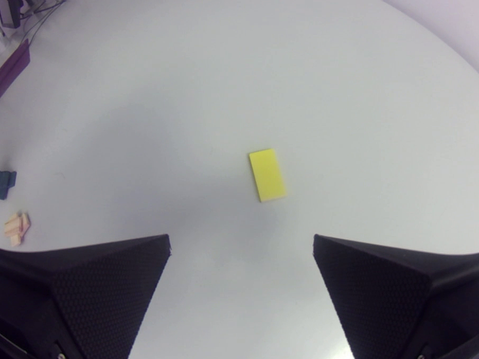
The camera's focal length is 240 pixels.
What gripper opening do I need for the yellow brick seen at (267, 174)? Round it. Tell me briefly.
My estimate is 1 inch.
